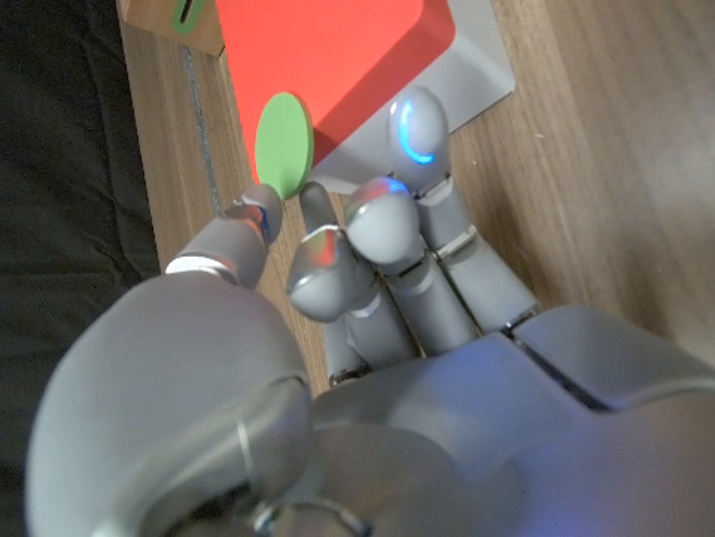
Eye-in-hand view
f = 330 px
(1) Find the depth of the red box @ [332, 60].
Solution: 13.7 cm
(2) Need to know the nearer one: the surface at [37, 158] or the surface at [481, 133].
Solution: the surface at [481, 133]
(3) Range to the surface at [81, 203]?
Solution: 54.0 cm
